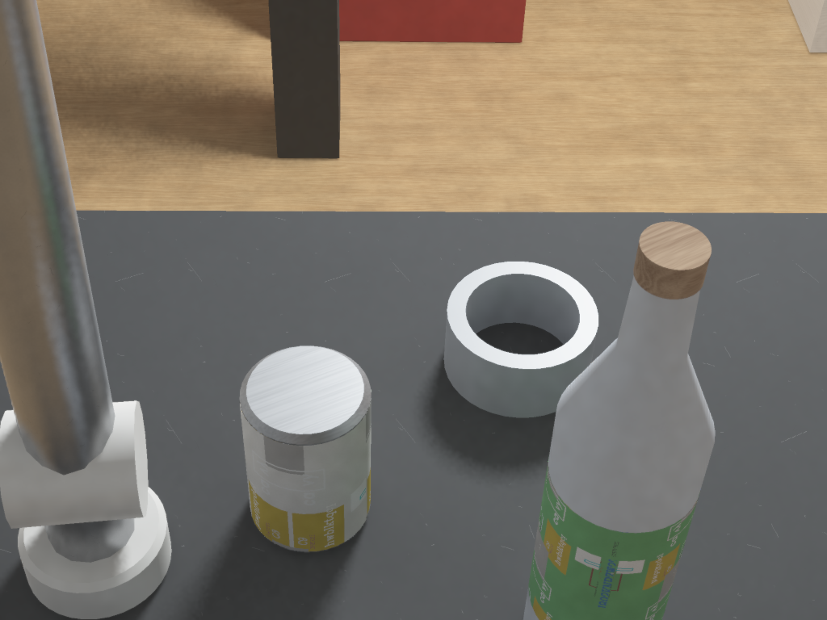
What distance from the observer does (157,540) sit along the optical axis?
0.76 m

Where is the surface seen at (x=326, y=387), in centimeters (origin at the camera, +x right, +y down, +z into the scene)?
(-4.9, 4.3, 74.7)

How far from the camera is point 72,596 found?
29.20 inches

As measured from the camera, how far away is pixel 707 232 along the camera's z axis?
39.94 inches

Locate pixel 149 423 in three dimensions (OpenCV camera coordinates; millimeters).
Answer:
(-172, 74, 867)

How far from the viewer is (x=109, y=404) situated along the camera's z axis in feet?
2.27

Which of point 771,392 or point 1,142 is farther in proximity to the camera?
point 771,392

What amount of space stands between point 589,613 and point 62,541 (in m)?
0.29

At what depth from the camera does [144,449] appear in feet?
2.45

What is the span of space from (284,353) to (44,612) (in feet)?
0.67

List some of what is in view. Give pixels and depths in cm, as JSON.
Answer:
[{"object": "can", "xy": [307, 447], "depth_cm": 72.4}]

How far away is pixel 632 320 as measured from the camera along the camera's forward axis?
575 mm

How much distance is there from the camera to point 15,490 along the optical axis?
69.2 cm

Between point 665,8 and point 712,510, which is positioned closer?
point 712,510

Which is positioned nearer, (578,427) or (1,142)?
(1,142)

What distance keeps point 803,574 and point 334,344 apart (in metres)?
0.34

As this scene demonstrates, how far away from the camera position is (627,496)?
24.16 inches

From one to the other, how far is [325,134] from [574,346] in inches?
53.62
